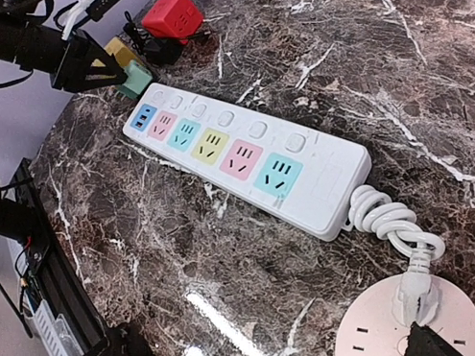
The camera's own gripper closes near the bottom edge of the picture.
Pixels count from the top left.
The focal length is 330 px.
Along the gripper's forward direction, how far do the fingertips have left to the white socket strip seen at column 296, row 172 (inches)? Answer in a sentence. Measured along the approach axis, the fingertips are short of the white socket strip seen at column 296, row 172 by 7.1 in.
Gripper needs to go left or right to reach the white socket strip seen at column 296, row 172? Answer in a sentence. In this image, the white socket strip seen at column 296, row 172 sits on the gripper's right.
